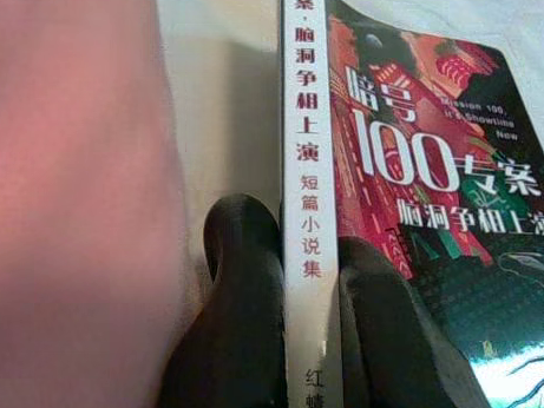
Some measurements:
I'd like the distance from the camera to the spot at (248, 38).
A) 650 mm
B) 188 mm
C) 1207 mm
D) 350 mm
B)
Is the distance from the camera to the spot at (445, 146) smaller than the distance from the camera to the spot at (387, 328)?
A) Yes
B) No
B)
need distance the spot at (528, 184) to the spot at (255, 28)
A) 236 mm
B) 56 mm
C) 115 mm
C)
